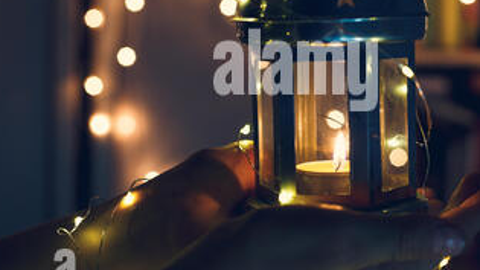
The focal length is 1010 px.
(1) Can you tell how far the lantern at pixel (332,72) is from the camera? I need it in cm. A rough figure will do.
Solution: 49cm
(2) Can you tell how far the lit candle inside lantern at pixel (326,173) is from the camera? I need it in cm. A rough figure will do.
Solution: 48cm
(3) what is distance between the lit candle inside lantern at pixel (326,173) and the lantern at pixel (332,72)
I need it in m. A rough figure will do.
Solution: 0.05m
